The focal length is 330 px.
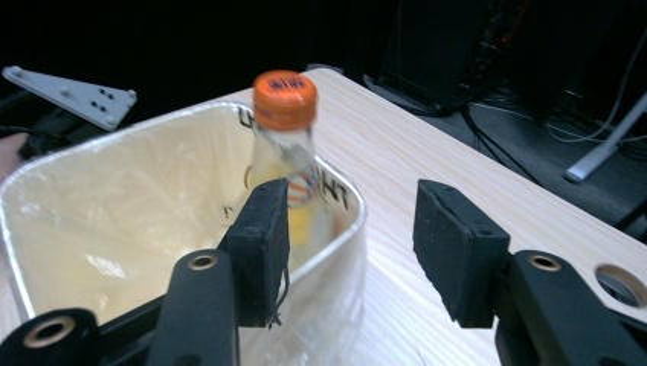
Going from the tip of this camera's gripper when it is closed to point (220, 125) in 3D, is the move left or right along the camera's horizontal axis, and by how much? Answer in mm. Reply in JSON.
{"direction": "left", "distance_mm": 90}

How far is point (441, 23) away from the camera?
5.062 feet

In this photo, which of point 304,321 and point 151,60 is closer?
point 304,321

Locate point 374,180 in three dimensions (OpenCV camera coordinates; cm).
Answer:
(6.5, -0.2, 41.9)

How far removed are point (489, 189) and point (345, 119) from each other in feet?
0.750

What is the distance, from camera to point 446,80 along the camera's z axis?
5.519ft

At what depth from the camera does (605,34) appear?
1265mm

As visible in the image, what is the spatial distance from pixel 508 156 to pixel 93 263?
5.600ft

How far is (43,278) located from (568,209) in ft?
1.667

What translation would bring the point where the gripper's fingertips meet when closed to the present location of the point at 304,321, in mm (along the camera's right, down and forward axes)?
(-19, 71, 73)

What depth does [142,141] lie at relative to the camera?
0.756 ft

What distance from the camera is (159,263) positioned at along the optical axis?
0.873 ft

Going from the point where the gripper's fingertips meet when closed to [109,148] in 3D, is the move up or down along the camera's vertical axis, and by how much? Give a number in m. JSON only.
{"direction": "up", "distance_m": 0.029}

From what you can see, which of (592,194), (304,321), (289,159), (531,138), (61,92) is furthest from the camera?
(531,138)

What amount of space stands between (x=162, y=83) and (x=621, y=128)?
199.3 cm

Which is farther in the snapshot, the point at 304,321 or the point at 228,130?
the point at 228,130

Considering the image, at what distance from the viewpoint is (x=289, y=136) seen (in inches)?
5.70

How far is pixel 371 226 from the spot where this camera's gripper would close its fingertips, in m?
0.259

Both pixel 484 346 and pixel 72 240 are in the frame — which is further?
pixel 484 346

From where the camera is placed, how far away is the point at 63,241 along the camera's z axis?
0.192 meters

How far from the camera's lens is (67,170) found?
205 millimetres

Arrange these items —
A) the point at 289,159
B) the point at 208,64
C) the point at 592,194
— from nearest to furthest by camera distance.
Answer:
the point at 289,159, the point at 208,64, the point at 592,194

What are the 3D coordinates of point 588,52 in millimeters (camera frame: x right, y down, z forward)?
(1078, -529, 1337)

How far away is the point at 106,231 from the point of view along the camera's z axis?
0.232 metres

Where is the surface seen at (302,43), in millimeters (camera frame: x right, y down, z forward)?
(-94, -654, 1556)

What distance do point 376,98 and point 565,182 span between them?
4.337 feet

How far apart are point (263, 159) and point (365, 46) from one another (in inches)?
62.58
